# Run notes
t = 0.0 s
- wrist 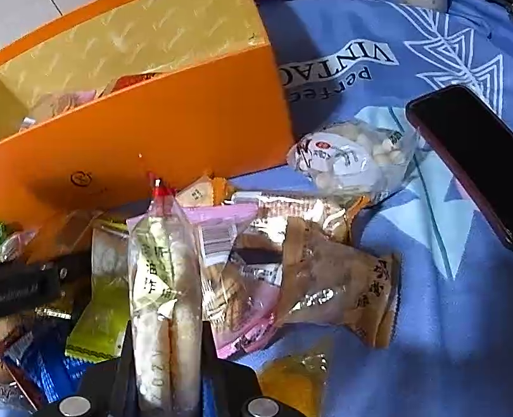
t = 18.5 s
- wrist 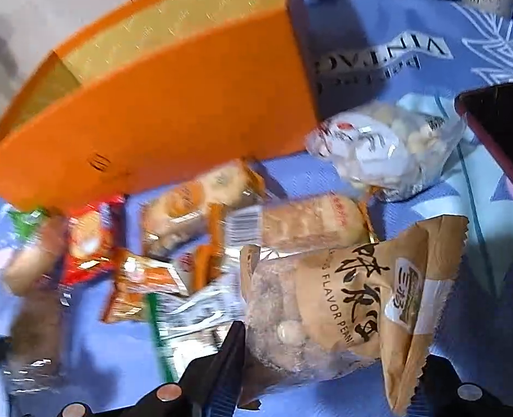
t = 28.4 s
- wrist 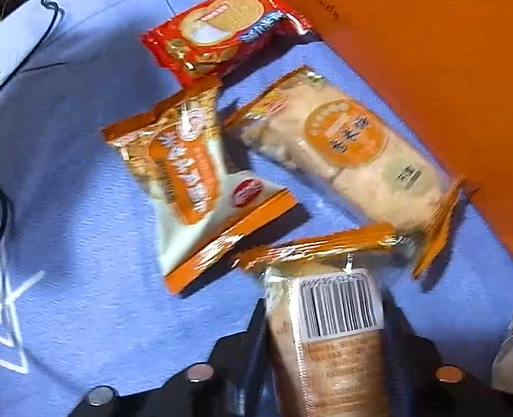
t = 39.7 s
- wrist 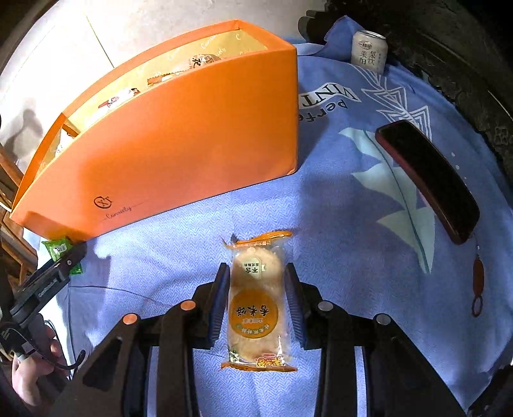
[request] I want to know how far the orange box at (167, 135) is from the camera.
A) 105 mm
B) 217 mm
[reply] A
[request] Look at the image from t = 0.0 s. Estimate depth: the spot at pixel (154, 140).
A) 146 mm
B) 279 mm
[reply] B
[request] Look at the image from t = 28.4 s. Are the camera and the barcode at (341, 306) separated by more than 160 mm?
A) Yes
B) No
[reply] B
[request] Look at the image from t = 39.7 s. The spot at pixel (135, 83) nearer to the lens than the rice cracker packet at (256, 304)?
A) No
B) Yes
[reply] A
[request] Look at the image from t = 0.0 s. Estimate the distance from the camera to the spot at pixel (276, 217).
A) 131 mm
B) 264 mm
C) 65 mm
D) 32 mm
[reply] B
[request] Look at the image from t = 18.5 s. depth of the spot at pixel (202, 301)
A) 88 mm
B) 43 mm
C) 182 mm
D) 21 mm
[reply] C
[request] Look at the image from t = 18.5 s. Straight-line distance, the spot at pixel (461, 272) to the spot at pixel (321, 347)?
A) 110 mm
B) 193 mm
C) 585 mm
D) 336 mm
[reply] A
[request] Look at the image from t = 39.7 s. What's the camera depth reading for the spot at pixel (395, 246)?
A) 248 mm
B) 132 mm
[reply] B
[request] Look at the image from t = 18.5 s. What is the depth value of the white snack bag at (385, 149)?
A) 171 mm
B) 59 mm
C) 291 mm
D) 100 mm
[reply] A
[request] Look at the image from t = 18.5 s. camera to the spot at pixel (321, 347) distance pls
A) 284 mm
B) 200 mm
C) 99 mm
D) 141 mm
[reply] C
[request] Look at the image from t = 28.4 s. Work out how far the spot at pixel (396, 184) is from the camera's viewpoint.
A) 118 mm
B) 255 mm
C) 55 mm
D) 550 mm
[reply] A
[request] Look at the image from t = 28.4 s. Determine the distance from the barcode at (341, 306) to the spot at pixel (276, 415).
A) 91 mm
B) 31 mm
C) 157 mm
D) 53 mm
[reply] D
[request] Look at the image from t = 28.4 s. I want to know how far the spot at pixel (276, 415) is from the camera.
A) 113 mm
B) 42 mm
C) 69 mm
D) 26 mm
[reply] A
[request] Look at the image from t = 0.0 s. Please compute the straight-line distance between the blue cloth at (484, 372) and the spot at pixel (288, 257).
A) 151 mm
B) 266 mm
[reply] A
